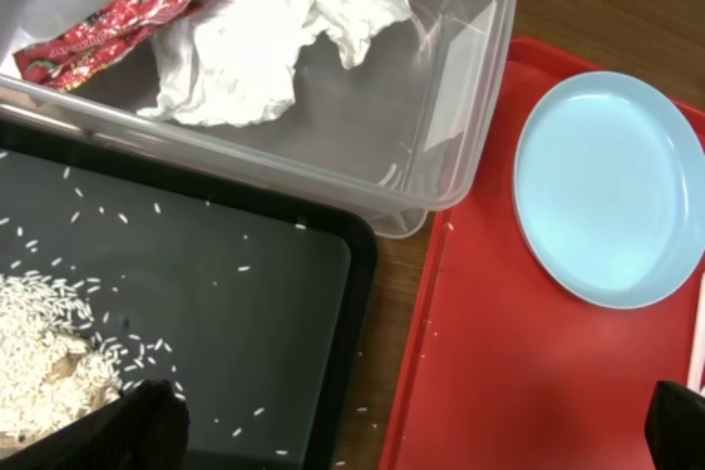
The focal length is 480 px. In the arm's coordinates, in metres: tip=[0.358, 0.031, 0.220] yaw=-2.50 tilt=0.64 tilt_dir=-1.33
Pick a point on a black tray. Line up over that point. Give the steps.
Black tray: pixel (259, 327)
Spot straight below the gripper: (318, 328)
Gap right in the image ~ -0.037 m
Gap up in the image ~ 0.001 m
Image right, in the arm's axes = (cos(yaw), sin(yaw)) = (cos(-2.50), sin(-2.50)) = (-0.801, -0.598)
Image up, in the arm's axes = (-sin(yaw), cos(yaw)) = (0.598, -0.801)
Move = gap right * image right + gap up * image up = -0.037 * (-0.801, -0.598) + 0.001 * (0.598, -0.801) = (0.030, 0.021) m
New position = tip + move = (0.358, 0.031) + (0.030, 0.021) = (0.388, 0.052) m
Distance to move = sqrt(0.030**2 + 0.021**2) = 0.037 m
Lined up before the move (within 0.02 m)? 0.037 >= 0.02, so no
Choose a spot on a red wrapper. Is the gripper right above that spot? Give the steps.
Red wrapper: pixel (57, 63)
Spot straight below the gripper: (318, 328)
Gap right in the image ~ -0.150 m
Gap up in the image ~ 0.148 m
Image right, in the arm's axes = (cos(yaw), sin(yaw)) = (cos(-2.50), sin(-2.50)) = (-0.801, -0.598)
Image up, in the arm's axes = (-sin(yaw), cos(yaw)) = (0.598, -0.801)
Move = gap right * image right + gap up * image up = -0.150 * (-0.801, -0.598) + 0.148 * (0.598, -0.801) = (0.209, -0.029) m
New position = tip + move = (0.358, 0.031) + (0.209, -0.029) = (0.567, 0.002) m
Distance to move = sqrt(0.209**2 + (-0.029)**2) = 0.211 m
Lined up (within 0.02 m)? 0.211 >= 0.02, so no
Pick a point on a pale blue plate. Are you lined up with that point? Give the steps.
Pale blue plate: pixel (613, 191)
Spot straight below the gripper: (318, 328)
Gap right in the image ~ 0.231 m
Gap up in the image ~ 0.107 m
Image right, in the arm's axes = (cos(yaw), sin(yaw)) = (cos(-2.50), sin(-2.50)) = (-0.801, -0.598)
Image up, in the arm's axes = (-sin(yaw), cos(yaw)) = (0.598, -0.801)
Move = gap right * image right + gap up * image up = 0.231 * (-0.801, -0.598) + 0.107 * (0.598, -0.801) = (-0.121, -0.224) m
New position = tip + move = (0.358, 0.031) + (-0.121, -0.224) = (0.237, -0.193) m
Distance to move = sqrt((-0.121)**2 + (-0.224)**2) = 0.255 m
Lined up (within 0.02 m)? 0.255 >= 0.02, so no
